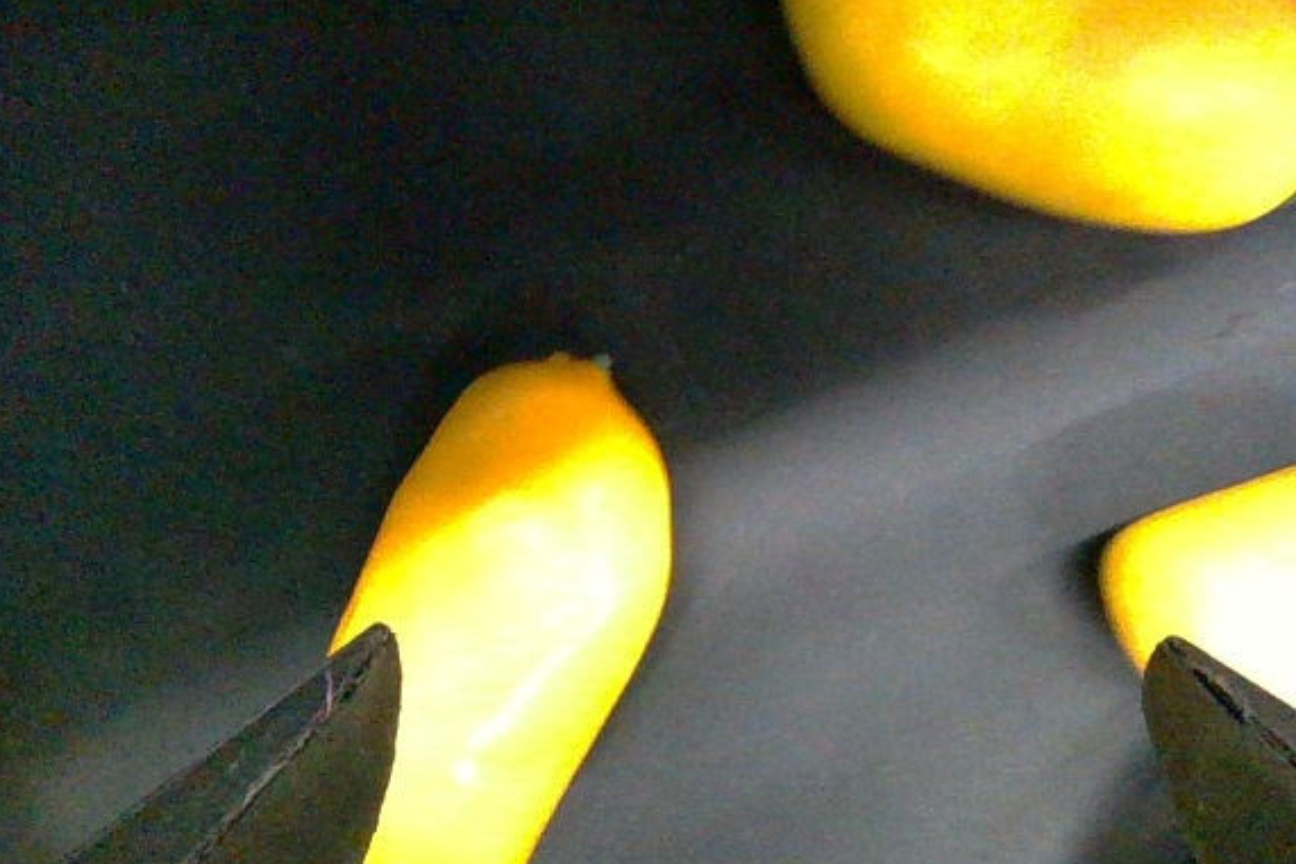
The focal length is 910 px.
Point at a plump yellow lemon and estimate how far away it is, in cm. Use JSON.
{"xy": [518, 570], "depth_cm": 16.8}
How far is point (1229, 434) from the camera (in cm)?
21.3
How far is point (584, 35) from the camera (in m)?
0.216
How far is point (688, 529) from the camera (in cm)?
21.5
